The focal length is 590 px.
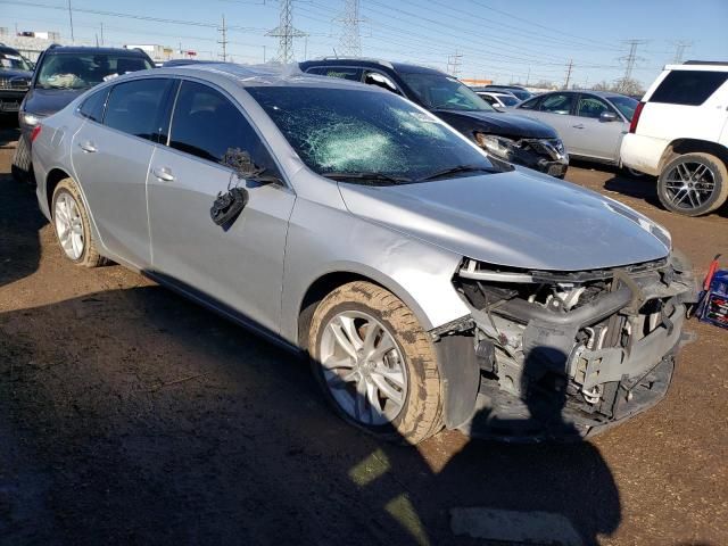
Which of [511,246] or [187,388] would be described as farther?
[187,388]

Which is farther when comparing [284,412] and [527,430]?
[284,412]

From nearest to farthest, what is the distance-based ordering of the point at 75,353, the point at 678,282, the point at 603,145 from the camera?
1. the point at 678,282
2. the point at 75,353
3. the point at 603,145

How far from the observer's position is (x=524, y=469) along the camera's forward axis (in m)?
2.80

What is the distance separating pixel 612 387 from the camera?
2.65m

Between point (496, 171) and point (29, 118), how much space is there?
6.28 meters

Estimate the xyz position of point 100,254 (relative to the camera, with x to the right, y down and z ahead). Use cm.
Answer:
(-209, -15, 465)

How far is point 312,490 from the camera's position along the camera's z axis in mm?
2541

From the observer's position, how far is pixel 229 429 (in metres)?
2.92

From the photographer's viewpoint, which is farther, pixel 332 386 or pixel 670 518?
pixel 332 386

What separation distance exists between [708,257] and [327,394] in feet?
17.1

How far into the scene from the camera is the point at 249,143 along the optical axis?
3293 mm

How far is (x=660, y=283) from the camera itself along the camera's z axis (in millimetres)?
2818

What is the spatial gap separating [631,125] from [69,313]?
839cm

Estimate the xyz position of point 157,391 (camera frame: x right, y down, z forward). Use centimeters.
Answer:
(-113, 65, 322)

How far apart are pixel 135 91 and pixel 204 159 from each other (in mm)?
1194

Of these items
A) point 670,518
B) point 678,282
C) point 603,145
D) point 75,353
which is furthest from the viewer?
point 603,145

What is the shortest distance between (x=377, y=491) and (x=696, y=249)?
224 inches

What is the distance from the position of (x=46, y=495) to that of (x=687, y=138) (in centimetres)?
892

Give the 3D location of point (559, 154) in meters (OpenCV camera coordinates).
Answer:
(2.70, -1.64, 8.09)

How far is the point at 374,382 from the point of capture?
9.40 ft

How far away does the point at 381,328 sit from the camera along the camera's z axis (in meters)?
2.73

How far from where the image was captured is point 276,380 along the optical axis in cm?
339
